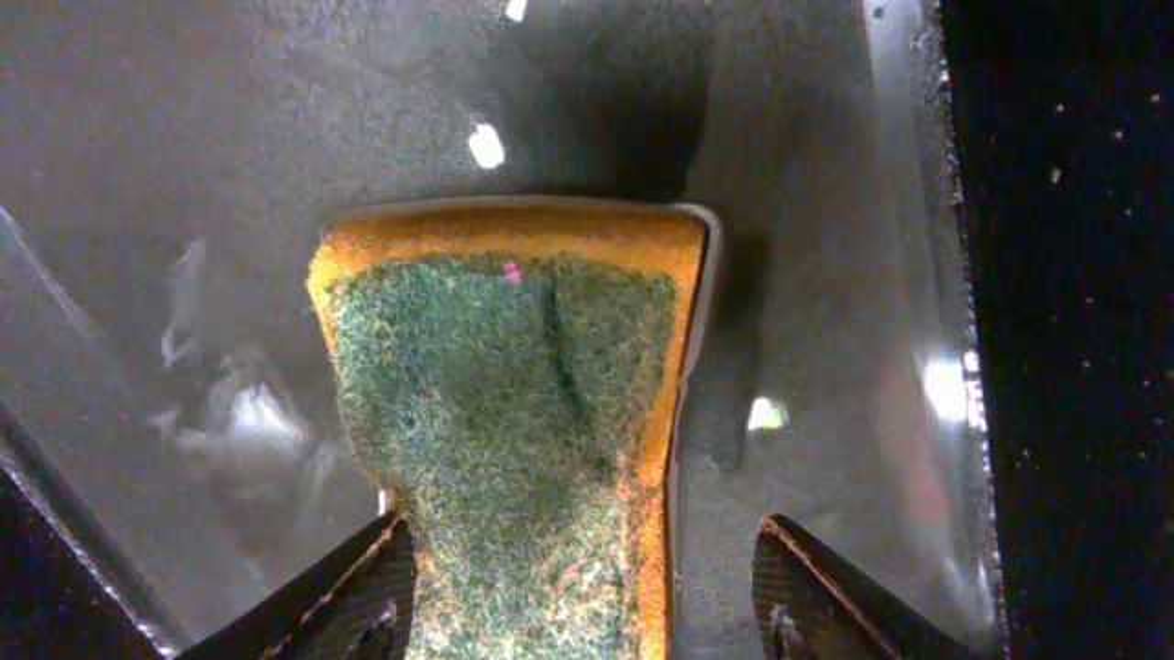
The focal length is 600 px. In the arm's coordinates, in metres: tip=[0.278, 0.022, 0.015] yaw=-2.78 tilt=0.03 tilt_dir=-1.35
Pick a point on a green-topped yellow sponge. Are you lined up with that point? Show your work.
Green-topped yellow sponge: at (505, 384)
Going straight down, the gripper lands at: (580, 540)
Gap right in the picture ~ -0.010 m
Gap up in the picture ~ 0.026 m
Picture right, in the arm's axes = (cos(yaw), sin(yaw)) = (cos(-2.78), sin(-2.78)) = (-0.935, -0.354)
Picture up, in the arm's axes = (-sin(yaw), cos(yaw)) = (0.354, -0.935)
Move = gap right * picture right + gap up * picture up = -0.010 * (-0.935, -0.354) + 0.026 * (0.354, -0.935) = (0.019, -0.021) m
New position = tip + move = (0.278, 0.022) + (0.019, -0.021) = (0.297, 0.001) m
Length of the move = sqrt(0.019**2 + (-0.021)**2) = 0.028 m
Lined up (within 0.02 m)? 0.028 >= 0.02, so no
